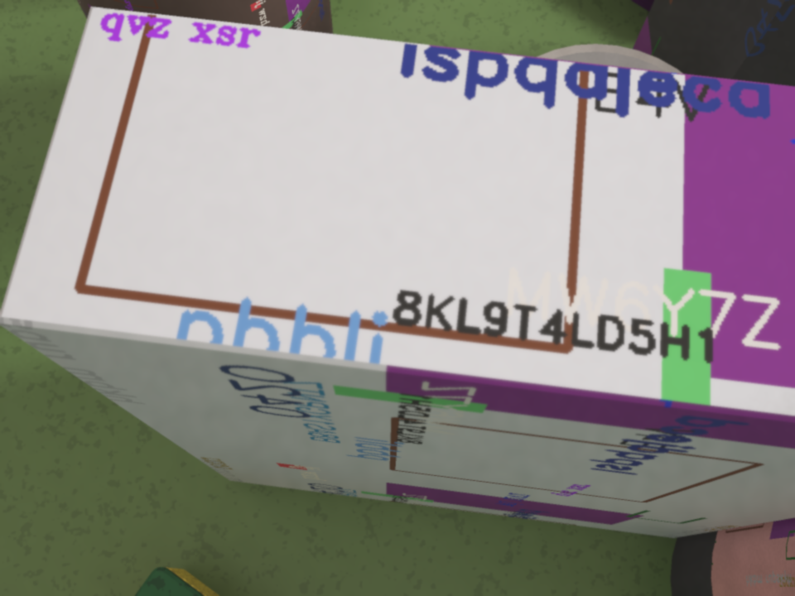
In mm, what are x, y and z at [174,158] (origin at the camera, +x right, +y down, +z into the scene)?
(-35, -22, 132)

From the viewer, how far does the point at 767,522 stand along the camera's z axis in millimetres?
231

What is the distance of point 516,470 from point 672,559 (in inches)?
5.39

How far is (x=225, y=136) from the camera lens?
0.13 m

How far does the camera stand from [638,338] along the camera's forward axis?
4.84 inches

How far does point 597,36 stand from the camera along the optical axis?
0.37 meters

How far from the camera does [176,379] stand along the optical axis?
146mm

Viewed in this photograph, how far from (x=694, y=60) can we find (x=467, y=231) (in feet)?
0.67

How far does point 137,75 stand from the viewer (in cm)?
13.7

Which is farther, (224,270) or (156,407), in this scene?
(156,407)

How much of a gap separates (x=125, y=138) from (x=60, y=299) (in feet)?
0.09

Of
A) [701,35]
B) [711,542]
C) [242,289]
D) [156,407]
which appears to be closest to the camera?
[242,289]

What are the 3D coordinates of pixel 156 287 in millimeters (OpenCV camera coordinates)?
(-36, -2, 125)

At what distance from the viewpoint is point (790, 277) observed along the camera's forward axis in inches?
4.98

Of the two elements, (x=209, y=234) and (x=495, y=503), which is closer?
(x=209, y=234)

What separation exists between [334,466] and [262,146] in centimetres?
12.2

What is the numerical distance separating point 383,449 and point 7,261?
0.709ft

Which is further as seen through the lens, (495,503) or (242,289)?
(495,503)

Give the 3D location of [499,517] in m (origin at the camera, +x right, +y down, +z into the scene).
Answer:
(0.037, 0.080, 0.305)

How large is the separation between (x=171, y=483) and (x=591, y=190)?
0.23m

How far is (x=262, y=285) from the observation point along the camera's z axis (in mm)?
125

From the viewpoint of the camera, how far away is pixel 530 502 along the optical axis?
25.5 centimetres

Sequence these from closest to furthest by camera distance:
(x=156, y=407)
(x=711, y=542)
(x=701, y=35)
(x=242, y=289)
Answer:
(x=242, y=289)
(x=156, y=407)
(x=711, y=542)
(x=701, y=35)
